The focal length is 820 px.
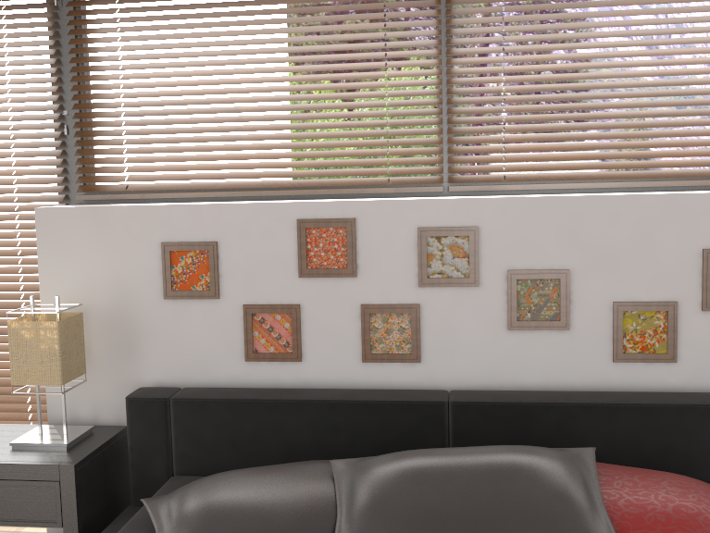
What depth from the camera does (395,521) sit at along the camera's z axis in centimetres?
202

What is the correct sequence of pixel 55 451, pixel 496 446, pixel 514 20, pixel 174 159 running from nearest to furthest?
pixel 496 446 < pixel 55 451 < pixel 514 20 < pixel 174 159

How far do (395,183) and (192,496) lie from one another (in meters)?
1.35

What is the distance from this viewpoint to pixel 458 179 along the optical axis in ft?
9.77

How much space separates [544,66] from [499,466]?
1489 mm

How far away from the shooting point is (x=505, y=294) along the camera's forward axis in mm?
2726

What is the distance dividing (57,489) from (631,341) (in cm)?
188

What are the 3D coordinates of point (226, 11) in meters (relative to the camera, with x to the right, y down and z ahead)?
(-0.48, -0.95, 3.04)

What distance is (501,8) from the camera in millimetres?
2896

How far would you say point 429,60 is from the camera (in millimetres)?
2957

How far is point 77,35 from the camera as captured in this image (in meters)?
3.15

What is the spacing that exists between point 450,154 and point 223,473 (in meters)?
1.41

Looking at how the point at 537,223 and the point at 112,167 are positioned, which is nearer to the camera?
the point at 537,223

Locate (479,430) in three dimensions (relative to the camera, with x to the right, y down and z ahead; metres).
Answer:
(0.39, 0.52, 2.60)

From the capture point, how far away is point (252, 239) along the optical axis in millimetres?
2820

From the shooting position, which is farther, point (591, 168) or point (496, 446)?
point (591, 168)

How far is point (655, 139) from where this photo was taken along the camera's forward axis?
293 centimetres

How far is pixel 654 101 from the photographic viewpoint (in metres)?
2.87

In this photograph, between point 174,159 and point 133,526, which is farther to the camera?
point 174,159

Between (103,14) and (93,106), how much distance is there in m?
0.35

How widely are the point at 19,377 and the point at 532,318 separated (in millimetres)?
1687

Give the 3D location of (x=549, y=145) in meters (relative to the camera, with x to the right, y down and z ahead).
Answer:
(0.69, -0.43, 2.93)

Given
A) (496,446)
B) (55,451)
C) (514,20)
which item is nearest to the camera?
(496,446)
